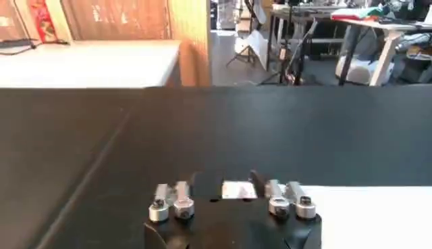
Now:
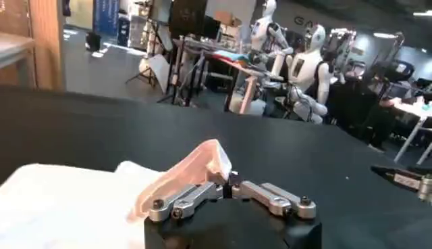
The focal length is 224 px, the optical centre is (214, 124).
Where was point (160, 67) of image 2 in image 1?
[258, 43]
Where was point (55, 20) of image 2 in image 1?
[201, 19]
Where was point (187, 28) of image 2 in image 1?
out of view
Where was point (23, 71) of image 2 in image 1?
[176, 73]
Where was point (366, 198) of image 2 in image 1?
out of view
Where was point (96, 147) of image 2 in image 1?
[341, 150]
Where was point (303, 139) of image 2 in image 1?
out of view
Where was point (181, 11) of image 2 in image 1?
out of view
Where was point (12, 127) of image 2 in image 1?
[249, 134]
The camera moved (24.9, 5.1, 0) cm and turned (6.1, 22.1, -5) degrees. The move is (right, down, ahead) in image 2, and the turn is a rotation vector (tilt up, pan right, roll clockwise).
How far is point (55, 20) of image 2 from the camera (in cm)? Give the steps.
In image 1: (201, 19)
Lens distortion: small
Without the rotation = (201, 19) rotated by (-6.1, -22.1, 5) degrees = (120, 34)
Disparity in x = 120 - 55 = 65 px
Pixels from centre = 120 - 214 = -94 px
Depth = (focal length * move right - pixels from centre * move ahead) / disparity = (224 * 24.9 - (-94) * 0) / 65 = (5577.6 - 0) / 65 = 5577.6 / 65 = 85.8 cm
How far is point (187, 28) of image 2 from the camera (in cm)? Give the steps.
In image 1: out of view, so can't triangulate
Depth ~ 233.6 cm
